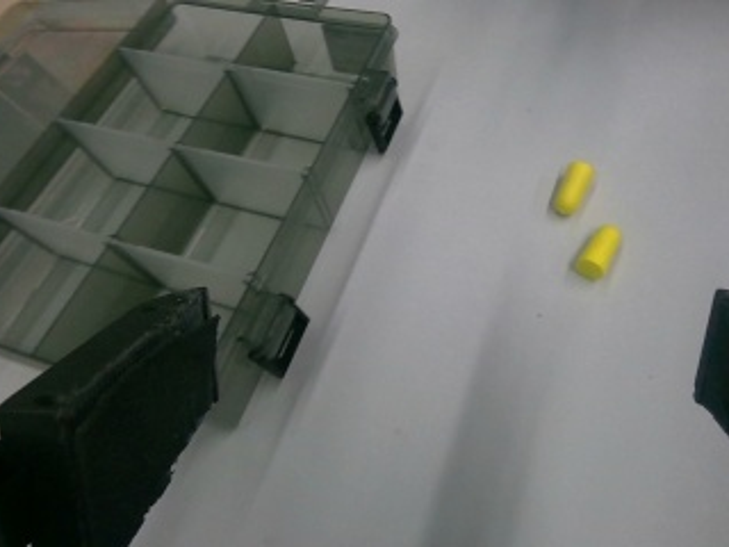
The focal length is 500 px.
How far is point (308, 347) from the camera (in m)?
0.21
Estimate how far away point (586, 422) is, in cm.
18.6
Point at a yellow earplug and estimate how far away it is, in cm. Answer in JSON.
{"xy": [595, 260], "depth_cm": 20.1}
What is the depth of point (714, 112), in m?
0.24
